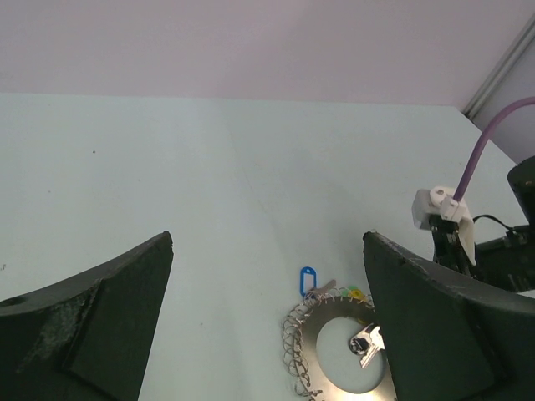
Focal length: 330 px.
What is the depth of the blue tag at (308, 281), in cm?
47.5
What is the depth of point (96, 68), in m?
0.603
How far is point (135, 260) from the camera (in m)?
0.111
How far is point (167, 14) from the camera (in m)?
0.566
